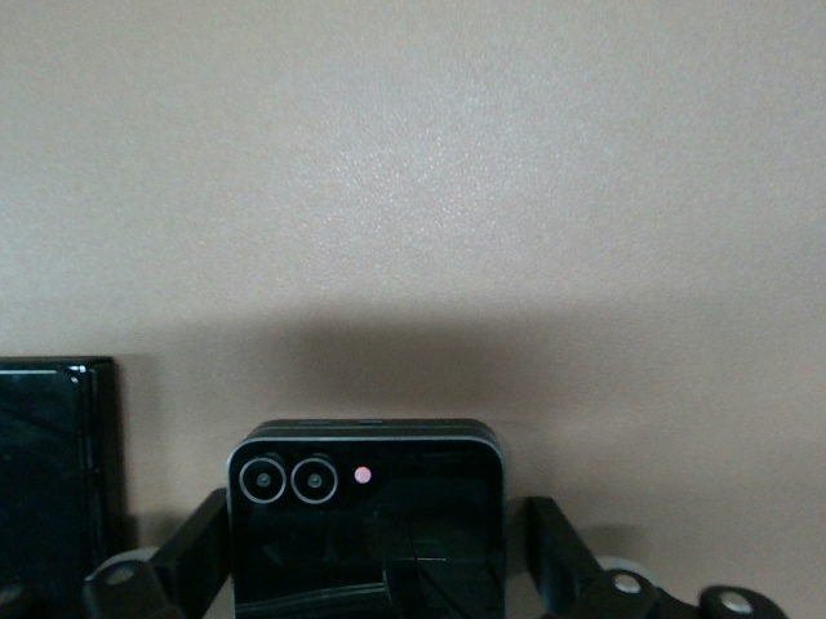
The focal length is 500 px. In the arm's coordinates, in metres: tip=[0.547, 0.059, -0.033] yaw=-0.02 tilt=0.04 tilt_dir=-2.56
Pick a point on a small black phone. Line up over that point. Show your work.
Small black phone: pixel (371, 519)
Where the gripper would land: (385, 504)
Error right in the picture ≈ 0.000 m
Error up in the picture ≈ 0.015 m (measured in the arm's xy plane; from this camera angle, the point appears below the landing spot)
Picture right, in the arm's axes = (cos(yaw), sin(yaw)) = (cos(-0.02), sin(-0.02)) = (1.000, -0.020)
Picture up, in the arm's axes = (-sin(yaw), cos(yaw)) = (0.020, 1.000)
Move = error right × picture right + error up × picture up = 0.000 × (1.000, -0.020) + 0.015 × (0.020, 1.000) = (0.000, 0.015) m
Target = tip + move = (0.547, 0.059) + (0.000, 0.015) = (0.547, 0.074) m
Length of the move = √(0.000² + 0.015²) = 0.015 m
Lined up before the move (within 0.02 m)? 0.015 < 0.02, so yes
